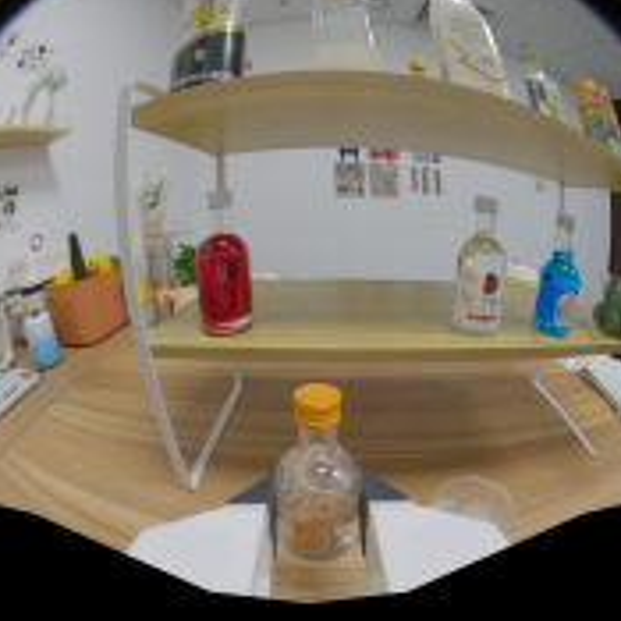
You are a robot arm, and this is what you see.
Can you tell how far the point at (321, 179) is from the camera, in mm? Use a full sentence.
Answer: The camera is separated from the point at (321, 179) by 1863mm.
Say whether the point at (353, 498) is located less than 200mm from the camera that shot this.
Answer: Yep
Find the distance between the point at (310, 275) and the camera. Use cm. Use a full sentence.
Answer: The distance from the camera to the point at (310, 275) is 206.2cm.
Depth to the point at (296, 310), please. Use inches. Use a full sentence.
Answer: From the lens, the point at (296, 310) is about 10.4in away.
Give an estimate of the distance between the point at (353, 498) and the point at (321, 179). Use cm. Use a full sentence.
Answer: Between the point at (353, 498) and the point at (321, 179), the distance is 198.5cm.
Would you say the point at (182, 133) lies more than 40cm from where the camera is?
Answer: Nope
